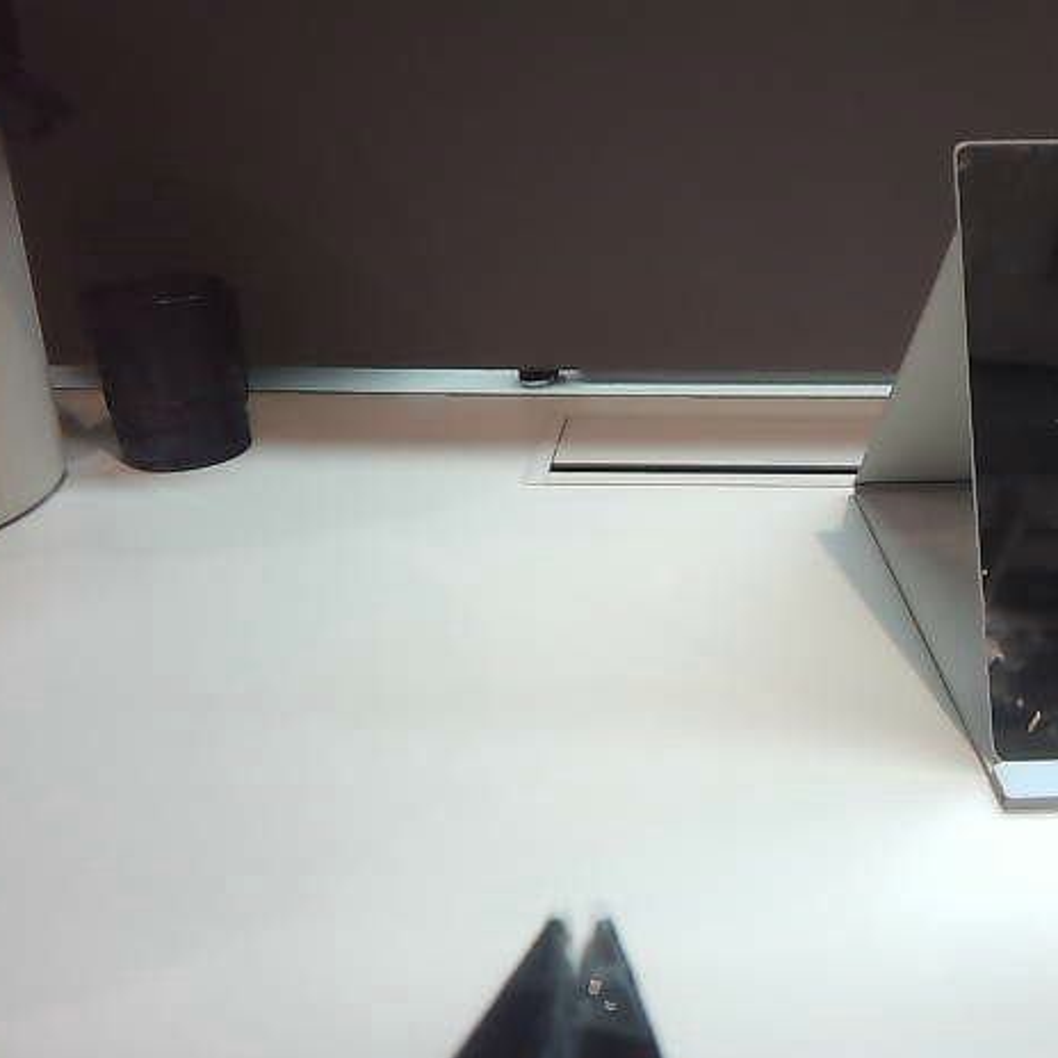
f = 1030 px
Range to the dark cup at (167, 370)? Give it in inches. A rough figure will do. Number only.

23

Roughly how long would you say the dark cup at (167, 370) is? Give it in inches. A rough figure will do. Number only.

4

